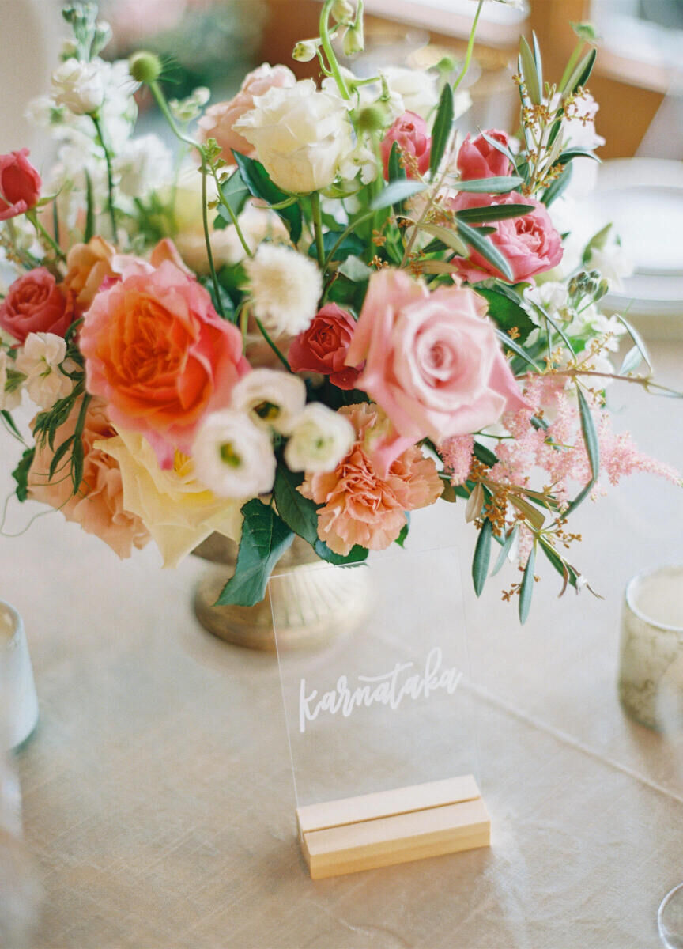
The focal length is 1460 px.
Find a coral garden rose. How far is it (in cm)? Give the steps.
Location: (160, 354)
Edges: (133, 262), (188, 452)
Size in pixels = √((188 - 133)² + (452 - 262)²) = 198 px
True size ≈ 9.4 cm
Distance = focal length × true size / size in pixels = 1460 × 9.4 / 198 = 69.3 cm
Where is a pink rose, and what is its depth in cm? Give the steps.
Location: (430, 361)
Edges: (380, 270), (466, 433)
Size in pixels = √((466 - 380)² + (433 - 270)²) = 184 px
True size ≈ 8.4 cm
Distance = focal length × true size / size in pixels = 1460 × 8.4 / 184 = 66.7 cm
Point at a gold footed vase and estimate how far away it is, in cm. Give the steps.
Location: (290, 594)
Edges: (195, 592), (368, 603)
Size in pixels = √((368 - 195)² + (603 - 592)²) = 173 px
True size ≈ 11.3 cm
Distance = focal length × true size / size in pixels = 1460 × 11.3 / 173 = 95.4 cm
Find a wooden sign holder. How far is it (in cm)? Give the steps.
Location: (393, 827)
Edges: (302, 843), (485, 808)
Size in pixels = √((485 - 302)² + (843 - 808)²) = 186 px
True size ≈ 10.4 cm
Distance = focal length × true size / size in pixels = 1460 × 10.4 / 186 = 81.6 cm
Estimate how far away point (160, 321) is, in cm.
69.2
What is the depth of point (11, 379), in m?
0.857
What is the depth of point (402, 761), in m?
0.850
